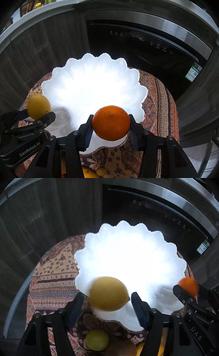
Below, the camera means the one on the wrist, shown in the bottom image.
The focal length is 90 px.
depth of the green fruit at column 96, row 340 ... 11.1cm.
pixel column 160, row 285 distance from viewpoint ... 20.5cm.
pixel column 169, row 331-pixel column 139, row 305 closer to camera ... Pixel column 169, row 331.
depth reading for pixel column 108, row 221 ... 46.6cm.
pixel column 135, row 219 depth (from camera) ... 37.3cm.
pixel column 86, row 326 distance to camera ... 15.3cm.
